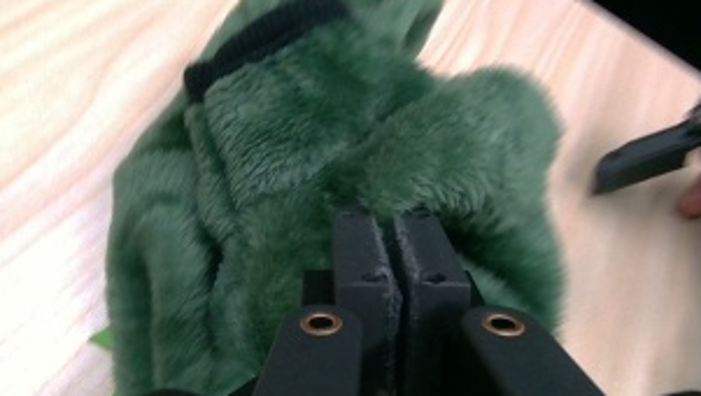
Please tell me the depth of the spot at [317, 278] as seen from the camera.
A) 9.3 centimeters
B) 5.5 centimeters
A) 9.3 centimeters
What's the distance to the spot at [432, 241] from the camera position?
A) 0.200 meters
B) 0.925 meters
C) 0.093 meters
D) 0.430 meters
C) 0.093 meters
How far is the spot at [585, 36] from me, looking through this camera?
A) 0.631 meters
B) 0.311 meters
B) 0.311 meters
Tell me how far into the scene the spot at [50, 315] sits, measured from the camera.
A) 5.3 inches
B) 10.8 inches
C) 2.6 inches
A) 5.3 inches
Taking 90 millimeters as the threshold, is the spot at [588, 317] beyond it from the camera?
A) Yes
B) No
A) Yes
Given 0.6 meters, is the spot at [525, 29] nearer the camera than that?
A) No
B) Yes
B) Yes
